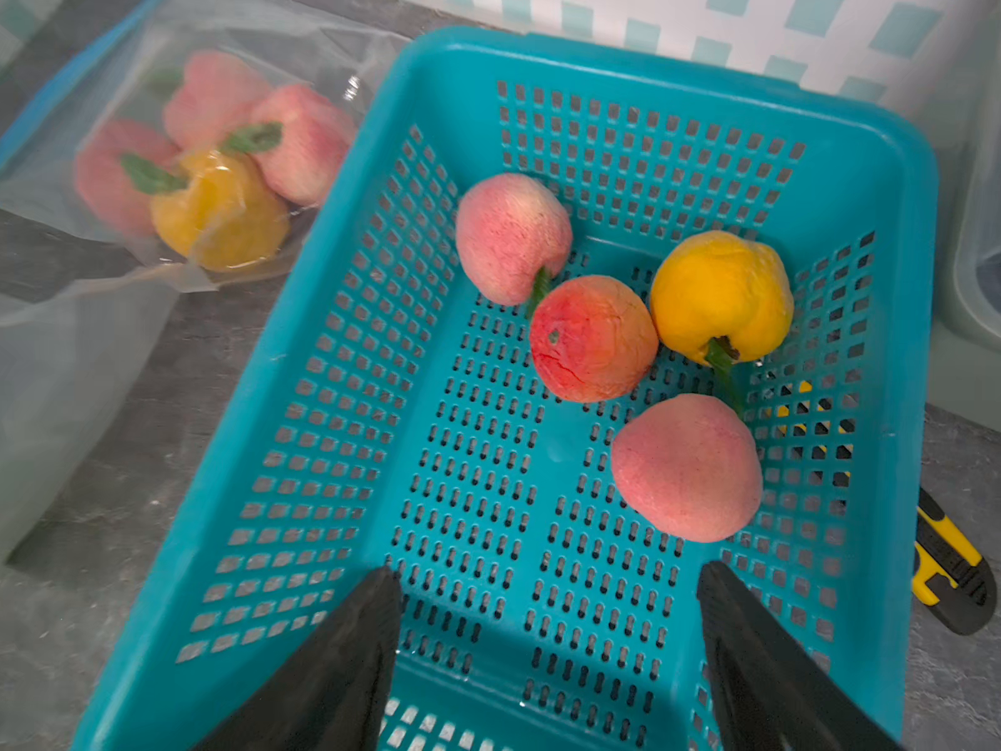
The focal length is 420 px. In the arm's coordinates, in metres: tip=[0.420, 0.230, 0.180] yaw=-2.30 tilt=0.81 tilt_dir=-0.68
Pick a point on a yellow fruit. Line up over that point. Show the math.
Yellow fruit: at (722, 296)
Spot straight below the gripper: (562, 554)
Gap right in the picture ≈ 0.084 m
Gap up in the picture ≈ 0.119 m
Picture right, in the arm's axes = (cos(yaw), sin(yaw)) = (cos(-2.30), sin(-2.30)) = (-0.666, -0.746)
Picture up, in the arm's axes = (-sin(yaw), cos(yaw)) = (0.746, -0.666)
Move = gap right * picture right + gap up * picture up = 0.084 * (-0.666, -0.746) + 0.119 * (0.746, -0.666) = (0.033, -0.142) m
New position = tip + move = (0.420, 0.230) + (0.033, -0.142) = (0.453, 0.088) m
Distance to move = sqrt(0.033^2 + (-0.142)^2) = 0.146 m
Lined up before the move (within 0.02 m)? 0.146 >= 0.02, so no
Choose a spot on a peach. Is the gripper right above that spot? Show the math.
Peach: at (685, 467)
Spot straight below the gripper: (562, 554)
Gap right in the picture ≈ 0.057 m
Gap up in the picture ≈ 0.039 m
Picture right, in the arm's axes = (cos(yaw), sin(yaw)) = (cos(-2.30), sin(-2.30)) = (-0.666, -0.746)
Picture up, in the arm's axes = (-sin(yaw), cos(yaw)) = (0.746, -0.666)
Move = gap right * picture right + gap up * picture up = 0.057 * (-0.666, -0.746) + 0.039 * (0.746, -0.666) = (-0.009, -0.068) m
New position = tip + move = (0.420, 0.230) + (-0.009, -0.068) = (0.411, 0.162) m
Distance to move = sqrt((-0.009)^2 + (-0.068)^2) = 0.069 m
Lined up (within 0.02 m)? 0.069 >= 0.02, so no
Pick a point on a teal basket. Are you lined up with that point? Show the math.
Teal basket: at (604, 59)
Spot straight below the gripper: (562, 554)
Gap right in the picture ≈ 0.025 m
Gap up in the picture ≈ 0.225 m
Picture right, in the arm's axes = (cos(yaw), sin(yaw)) = (cos(-2.30), sin(-2.30)) = (-0.666, -0.746)
Picture up, in the arm's axes = (-sin(yaw), cos(yaw)) = (0.746, -0.666)
Move = gap right * picture right + gap up * picture up = 0.025 * (-0.666, -0.746) + 0.225 * (0.746, -0.666) = (0.151, -0.169) m
New position = tip + move = (0.420, 0.230) + (0.151, -0.169) = (0.571, 0.061) m
Distance to move = sqrt(0.151^2 + (-0.169)^2) = 0.227 m
Lined up (within 0.02 m)? 0.227 >= 0.02, so no
